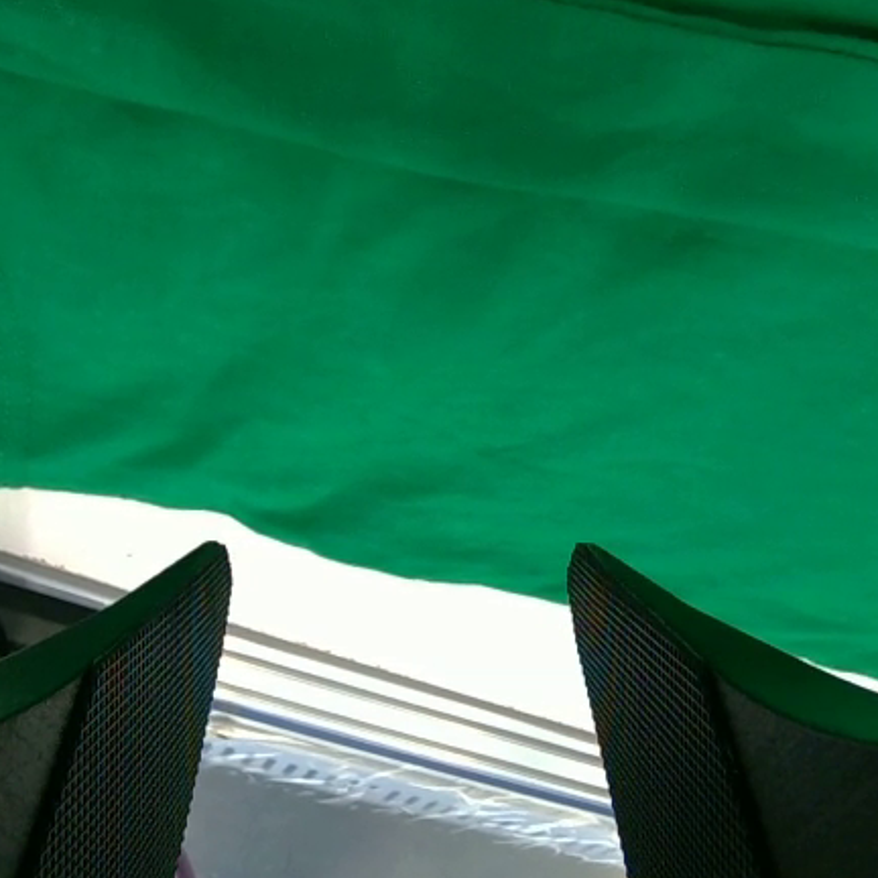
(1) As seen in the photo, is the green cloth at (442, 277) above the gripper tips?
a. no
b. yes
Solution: b.
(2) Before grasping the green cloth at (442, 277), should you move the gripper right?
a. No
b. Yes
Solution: b.
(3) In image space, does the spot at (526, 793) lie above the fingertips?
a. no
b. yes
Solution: a.
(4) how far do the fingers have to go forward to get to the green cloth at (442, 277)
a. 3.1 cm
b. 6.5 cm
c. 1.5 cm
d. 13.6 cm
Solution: b.
